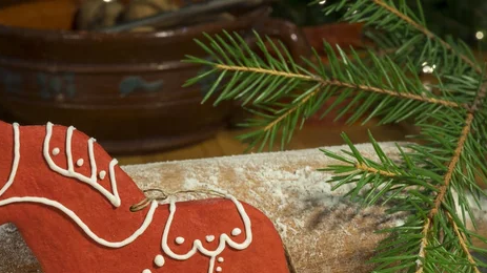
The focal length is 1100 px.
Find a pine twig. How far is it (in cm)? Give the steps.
Position in the image: (338, 85)
Endpoints: (216, 64), (460, 104)
Size in pixels = √((460 - 216)² + (104 - 64)²) = 247 px
Actual size ≈ 8.0 cm
Distance = focal length × actual size / size in pixels = 1100 × 8.0 / 247 = 35.6 cm
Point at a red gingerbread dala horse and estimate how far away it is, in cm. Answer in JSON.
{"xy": [134, 259], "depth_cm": 32.1}
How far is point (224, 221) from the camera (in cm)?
32.4
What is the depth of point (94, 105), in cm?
46.2
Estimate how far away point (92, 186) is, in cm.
31.4
